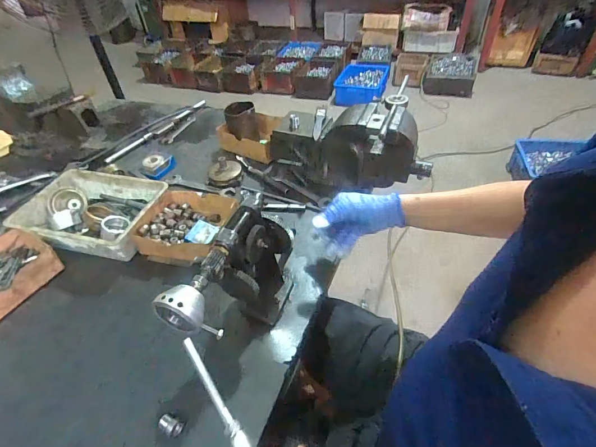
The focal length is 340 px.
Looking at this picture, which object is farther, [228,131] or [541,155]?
[541,155]

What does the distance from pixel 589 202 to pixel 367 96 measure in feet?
8.24

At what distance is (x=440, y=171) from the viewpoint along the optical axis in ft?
6.15

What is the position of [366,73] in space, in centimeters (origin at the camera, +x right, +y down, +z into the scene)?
(51.3, -113.0, 256.5)

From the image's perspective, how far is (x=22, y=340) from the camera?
533 millimetres

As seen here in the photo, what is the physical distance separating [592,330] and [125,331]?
0.56m

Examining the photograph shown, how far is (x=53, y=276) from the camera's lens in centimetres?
61.1

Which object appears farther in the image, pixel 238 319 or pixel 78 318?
pixel 78 318

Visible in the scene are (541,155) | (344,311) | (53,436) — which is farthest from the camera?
(541,155)

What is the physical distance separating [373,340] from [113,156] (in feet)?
2.51

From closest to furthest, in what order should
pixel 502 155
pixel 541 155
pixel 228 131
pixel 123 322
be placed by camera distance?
pixel 123 322
pixel 228 131
pixel 541 155
pixel 502 155

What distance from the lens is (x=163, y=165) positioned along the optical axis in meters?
0.81

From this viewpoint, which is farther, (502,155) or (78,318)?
(502,155)

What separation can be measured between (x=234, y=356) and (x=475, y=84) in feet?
8.66

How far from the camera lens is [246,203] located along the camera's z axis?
0.45m

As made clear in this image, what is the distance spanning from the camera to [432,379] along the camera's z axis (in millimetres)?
311

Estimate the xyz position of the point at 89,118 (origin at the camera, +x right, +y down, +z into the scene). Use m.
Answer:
(-0.558, -0.282, 0.912)

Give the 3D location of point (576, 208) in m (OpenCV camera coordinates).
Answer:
(0.163, -0.009, 0.199)

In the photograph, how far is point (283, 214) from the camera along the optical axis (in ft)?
2.27

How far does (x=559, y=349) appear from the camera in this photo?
190mm

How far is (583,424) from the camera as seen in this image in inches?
5.77

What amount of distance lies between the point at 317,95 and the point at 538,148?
1.55m

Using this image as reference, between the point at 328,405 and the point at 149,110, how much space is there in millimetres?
1058
